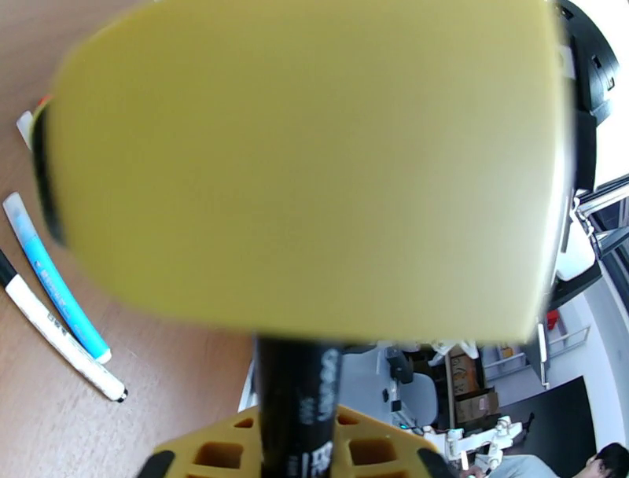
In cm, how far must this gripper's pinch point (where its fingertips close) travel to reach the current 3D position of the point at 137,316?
19.9

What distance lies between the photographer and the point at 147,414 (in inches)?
8.30

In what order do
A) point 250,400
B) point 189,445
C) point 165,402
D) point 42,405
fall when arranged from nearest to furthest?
1. point 189,445
2. point 42,405
3. point 165,402
4. point 250,400

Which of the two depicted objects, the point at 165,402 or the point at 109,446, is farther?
the point at 165,402

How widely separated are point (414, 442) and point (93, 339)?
206 millimetres

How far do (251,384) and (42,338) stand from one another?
0.224 m

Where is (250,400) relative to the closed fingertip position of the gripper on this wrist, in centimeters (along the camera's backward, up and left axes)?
(-22.9, -11.0, 5.3)

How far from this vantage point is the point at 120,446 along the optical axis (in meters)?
0.177

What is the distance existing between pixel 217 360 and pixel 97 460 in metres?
0.161

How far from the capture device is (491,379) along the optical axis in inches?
112.19

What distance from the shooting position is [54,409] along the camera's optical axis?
14.7cm

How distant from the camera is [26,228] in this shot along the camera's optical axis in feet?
0.525

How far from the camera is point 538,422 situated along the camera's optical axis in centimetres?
212.5

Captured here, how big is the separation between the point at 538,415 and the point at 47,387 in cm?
355.0

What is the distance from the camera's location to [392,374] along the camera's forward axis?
0.763m

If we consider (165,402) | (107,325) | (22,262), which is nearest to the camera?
(22,262)

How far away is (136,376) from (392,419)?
0.656m

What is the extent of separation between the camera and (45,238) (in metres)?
0.181

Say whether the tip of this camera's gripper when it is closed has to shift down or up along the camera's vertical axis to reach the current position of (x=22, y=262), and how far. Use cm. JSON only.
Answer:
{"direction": "up", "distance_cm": 4.0}

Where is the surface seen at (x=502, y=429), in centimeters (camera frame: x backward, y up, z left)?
(-74.0, -55.1, -62.4)

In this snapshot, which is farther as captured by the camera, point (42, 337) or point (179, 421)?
point (179, 421)

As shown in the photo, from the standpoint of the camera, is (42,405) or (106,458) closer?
(42,405)

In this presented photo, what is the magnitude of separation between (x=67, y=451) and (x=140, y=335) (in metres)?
0.118

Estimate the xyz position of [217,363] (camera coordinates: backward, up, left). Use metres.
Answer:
(-0.298, -0.109, 0.077)

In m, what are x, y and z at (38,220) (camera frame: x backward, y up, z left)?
(-0.178, 0.020, 0.186)

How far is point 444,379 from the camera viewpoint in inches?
99.88

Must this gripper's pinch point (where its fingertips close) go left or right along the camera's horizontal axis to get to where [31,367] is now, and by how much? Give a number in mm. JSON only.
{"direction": "left", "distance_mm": 172}
